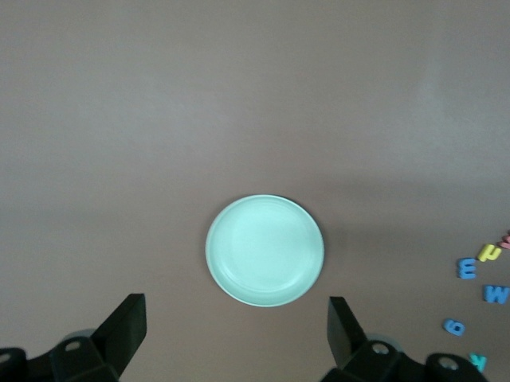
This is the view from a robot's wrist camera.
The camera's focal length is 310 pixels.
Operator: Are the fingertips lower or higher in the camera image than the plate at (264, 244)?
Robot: lower
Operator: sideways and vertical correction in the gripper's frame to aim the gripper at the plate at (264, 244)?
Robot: right by 0.02 meters, down by 0.06 meters
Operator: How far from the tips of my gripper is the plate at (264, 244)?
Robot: 0.38 meters
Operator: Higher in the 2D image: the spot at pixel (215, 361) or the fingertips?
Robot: the fingertips
